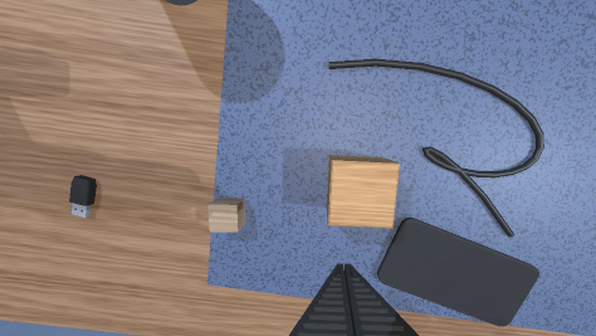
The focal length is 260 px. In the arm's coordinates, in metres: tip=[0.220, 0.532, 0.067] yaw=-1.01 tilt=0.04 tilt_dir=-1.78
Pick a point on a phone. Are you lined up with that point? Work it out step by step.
Phone: pixel (457, 272)
Going straight down, the gripper lands at: (334, 213)
Gap right in the picture: about 0.114 m
Gap up in the picture: about -0.053 m
Picture right, in the arm's axes = (cos(yaw), sin(yaw)) = (cos(-1.01), sin(-1.01)) = (0.532, -0.847)
Picture up, in the arm's axes = (-sin(yaw), cos(yaw)) = (0.847, 0.532)
Move = gap right * picture right + gap up * picture up = 0.114 * (0.532, -0.847) + (-0.053) * (0.847, 0.532) = (0.016, -0.125) m
New position = tip + move = (0.220, 0.532) + (0.016, -0.125) = (0.236, 0.407) m
Length of the move = sqrt(0.016^2 + (-0.125)^2) = 0.126 m
Lined up (within 0.02 m)? 0.126 >= 0.02, so no
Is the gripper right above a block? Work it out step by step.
Block: pixel (361, 191)
Going straight down, the gripper lands at: (334, 213)
Gap right in the picture: about 0.016 m
Gap up in the picture: about 0.030 m
Picture right, in the arm's axes = (cos(yaw), sin(yaw)) = (cos(-1.01), sin(-1.01)) = (0.532, -0.847)
Picture up, in the arm's axes = (-sin(yaw), cos(yaw)) = (0.847, 0.532)
Move = gap right * picture right + gap up * picture up = 0.016 * (0.532, -0.847) + 0.030 * (0.847, 0.532) = (0.034, 0.002) m
New position = tip + move = (0.220, 0.532) + (0.034, 0.002) = (0.254, 0.534) m
Length of the move = sqrt(0.034^2 + 0.002^2) = 0.034 m
Lined up (within 0.02 m)? 0.034 >= 0.02, so no
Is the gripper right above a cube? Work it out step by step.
Cube: pixel (226, 214)
Going straight down, the gripper lands at: (334, 213)
Gap right in the picture: about -0.088 m
Gap up in the picture: about 0.005 m
Picture right, in the arm's axes = (cos(yaw), sin(yaw)) = (cos(-1.01), sin(-1.01)) = (0.532, -0.847)
Picture up, in the arm's axes = (-sin(yaw), cos(yaw)) = (0.847, 0.532)
Move = gap right * picture right + gap up * picture up = -0.088 * (0.532, -0.847) + 0.005 * (0.847, 0.532) = (-0.043, 0.077) m
New position = tip + move = (0.220, 0.532) + (-0.043, 0.077) = (0.177, 0.609) m
Length of the move = sqrt((-0.043)^2 + 0.077^2) = 0.088 m
Lined up (within 0.02 m)? 0.088 >= 0.02, so no
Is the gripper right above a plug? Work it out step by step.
Plug: pixel (82, 195)
Going straight down, the gripper lands at: (334, 213)
Gap right in the picture: about -0.215 m
Gap up in the picture: about 0.016 m
Picture right, in the arm's axes = (cos(yaw), sin(yaw)) = (cos(-1.01), sin(-1.01)) = (0.532, -0.847)
Picture up, in the arm's axes = (-sin(yaw), cos(yaw)) = (0.847, 0.532)
Move = gap right * picture right + gap up * picture up = -0.215 * (0.532, -0.847) + 0.016 * (0.847, 0.532) = (-0.101, 0.191) m
New position = tip + move = (0.220, 0.532) + (-0.101, 0.191) = (0.119, 0.723) m
Length of the move = sqrt((-0.101)^2 + 0.191^2) = 0.216 m
Lined up (within 0.02 m)? 0.216 >= 0.02, so no
